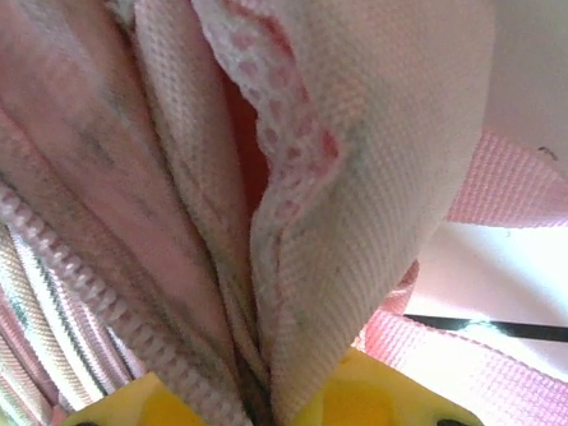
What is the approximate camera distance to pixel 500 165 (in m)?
0.108

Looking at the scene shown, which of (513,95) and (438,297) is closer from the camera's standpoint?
(513,95)

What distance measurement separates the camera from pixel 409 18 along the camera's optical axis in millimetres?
68

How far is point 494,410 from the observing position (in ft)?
0.448

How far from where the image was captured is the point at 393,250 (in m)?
0.072

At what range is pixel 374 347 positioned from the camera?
156 mm

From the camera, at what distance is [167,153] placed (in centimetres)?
7.2

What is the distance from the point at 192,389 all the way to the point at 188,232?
21 millimetres

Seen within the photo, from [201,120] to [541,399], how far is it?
10.9 cm

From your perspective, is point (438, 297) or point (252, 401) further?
point (438, 297)

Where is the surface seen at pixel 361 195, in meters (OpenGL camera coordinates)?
(0.010, 0.002, -0.065)

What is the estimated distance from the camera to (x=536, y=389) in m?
0.127

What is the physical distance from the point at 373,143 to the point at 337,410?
0.126 ft

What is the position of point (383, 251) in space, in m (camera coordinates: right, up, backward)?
(0.013, -0.005, -0.070)

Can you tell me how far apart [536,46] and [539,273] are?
0.049 metres

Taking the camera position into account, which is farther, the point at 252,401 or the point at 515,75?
the point at 515,75

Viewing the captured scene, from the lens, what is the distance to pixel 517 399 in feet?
0.430
